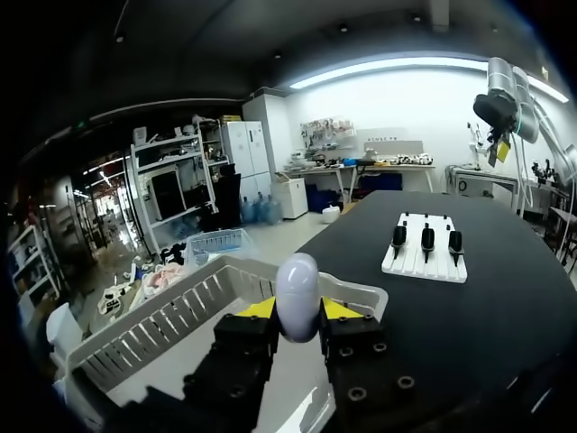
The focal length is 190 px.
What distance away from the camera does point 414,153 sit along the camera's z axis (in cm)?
254.9

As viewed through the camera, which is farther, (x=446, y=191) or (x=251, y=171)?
(x=251, y=171)

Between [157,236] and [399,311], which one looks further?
[157,236]

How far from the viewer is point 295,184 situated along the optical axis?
2.97 metres

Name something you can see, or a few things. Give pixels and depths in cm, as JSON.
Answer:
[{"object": "box", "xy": [153, 329], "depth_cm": 16.7}, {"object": "case", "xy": [297, 280], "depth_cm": 8.8}]

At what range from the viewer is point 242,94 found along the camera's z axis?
128.49 inches

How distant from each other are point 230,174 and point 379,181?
2268mm

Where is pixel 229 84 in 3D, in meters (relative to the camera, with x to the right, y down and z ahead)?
(-1.414, -2.790, 2.746)

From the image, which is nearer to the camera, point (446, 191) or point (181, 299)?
point (181, 299)

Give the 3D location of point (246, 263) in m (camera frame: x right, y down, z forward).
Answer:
(-0.076, 0.051, 0.253)

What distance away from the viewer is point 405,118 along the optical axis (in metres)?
2.44

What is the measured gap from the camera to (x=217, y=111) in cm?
335.9

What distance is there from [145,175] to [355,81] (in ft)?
13.16

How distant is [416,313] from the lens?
0.651 ft

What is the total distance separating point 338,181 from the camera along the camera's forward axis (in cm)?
332.4

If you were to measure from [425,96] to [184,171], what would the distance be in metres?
4.31

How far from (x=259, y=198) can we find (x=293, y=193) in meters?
0.67

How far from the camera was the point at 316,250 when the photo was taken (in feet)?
1.37
